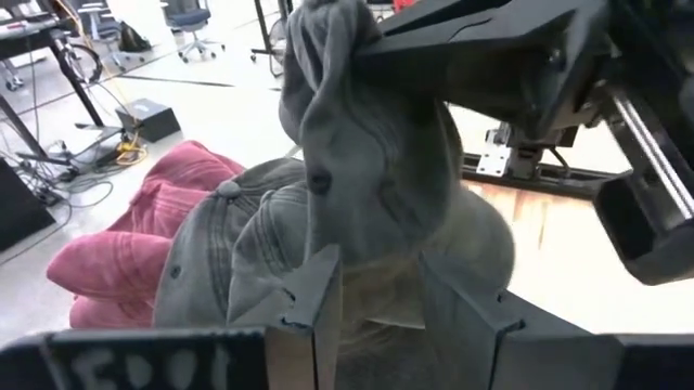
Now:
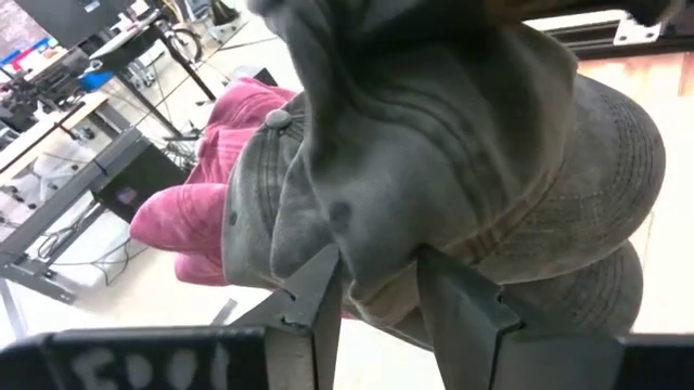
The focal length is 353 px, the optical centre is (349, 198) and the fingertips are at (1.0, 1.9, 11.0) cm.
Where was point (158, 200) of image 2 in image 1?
[90, 243]
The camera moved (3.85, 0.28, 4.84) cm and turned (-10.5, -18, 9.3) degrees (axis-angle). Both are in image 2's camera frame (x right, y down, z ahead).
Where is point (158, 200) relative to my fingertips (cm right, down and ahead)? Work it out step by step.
In image 1: (90, 243)
Lens distortion: small
With the camera's turn undone = (90, 243) rotated by (10.5, 18, -9.3) degrees = (238, 203)
Shift in x = 238 - 158 = 80 px
Pixels from centre = 238 - 349 = -111 px
Depth = (focal length · move right - pixels from centre · move ahead) / shift = (353 · 3.85 - (-111) · 4.84) / 80 = (1359.05 - (-537.24)) / 80 = 1896.29 / 80 = 23.7 cm
Right of the camera = (x - centre x) · depth / focal length = (158 - 349) · 23.7 / 353 = -12.8 cm
Down from the camera = (y - centre y) · depth / focal length = (200 - 198) · 23.7 / 353 = 0.1 cm
Offset = (right, down, depth) - fingertips = (-12.8, 0.1, 23.7) - (1.0, 1.9, 11.0) = (-13.8, -1.8, 12.7) cm
Between the fingers? no
